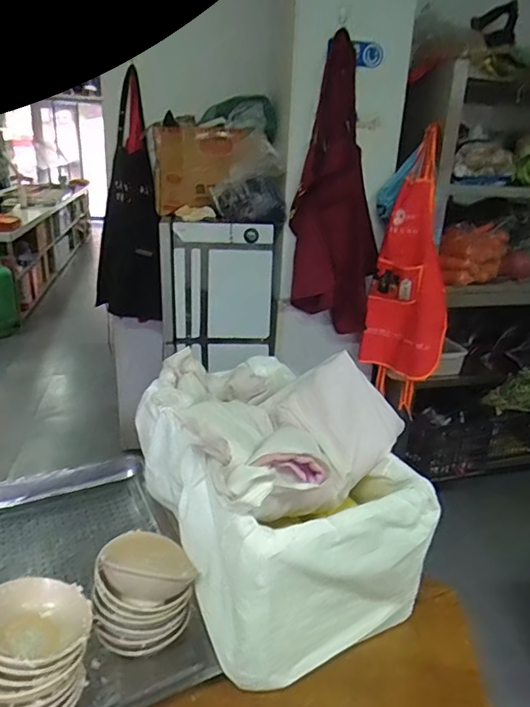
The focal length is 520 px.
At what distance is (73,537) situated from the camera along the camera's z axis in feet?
3.452

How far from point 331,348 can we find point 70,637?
1557mm

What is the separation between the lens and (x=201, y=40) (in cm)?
187.2

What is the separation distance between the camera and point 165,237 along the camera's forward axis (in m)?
1.845

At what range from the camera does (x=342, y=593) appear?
0.780 meters

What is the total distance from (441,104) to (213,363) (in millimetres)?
1217

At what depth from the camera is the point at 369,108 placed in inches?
69.45

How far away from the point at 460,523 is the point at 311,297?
4.139ft

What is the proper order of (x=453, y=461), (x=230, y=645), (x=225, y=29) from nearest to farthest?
(x=230, y=645) → (x=225, y=29) → (x=453, y=461)

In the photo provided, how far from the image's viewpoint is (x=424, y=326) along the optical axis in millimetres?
2008

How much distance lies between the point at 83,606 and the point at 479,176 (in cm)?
179.0

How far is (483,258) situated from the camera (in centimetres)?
204.2

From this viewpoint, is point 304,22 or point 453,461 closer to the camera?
point 304,22

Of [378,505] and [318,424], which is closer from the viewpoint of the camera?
[378,505]

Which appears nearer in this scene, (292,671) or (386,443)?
(292,671)

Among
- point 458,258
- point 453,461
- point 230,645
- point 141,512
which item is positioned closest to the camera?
point 230,645

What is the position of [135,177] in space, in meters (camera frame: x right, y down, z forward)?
(-0.542, -0.737, 2.174)

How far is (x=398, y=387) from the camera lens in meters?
2.198

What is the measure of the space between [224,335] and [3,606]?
56.63 inches

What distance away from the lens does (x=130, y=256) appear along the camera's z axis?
2.272 m

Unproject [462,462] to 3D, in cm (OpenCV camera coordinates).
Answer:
(95.0, 52.1, 249.7)

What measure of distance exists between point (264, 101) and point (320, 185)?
375 mm

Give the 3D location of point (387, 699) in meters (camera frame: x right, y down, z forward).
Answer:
(0.184, 0.517, 0.777)
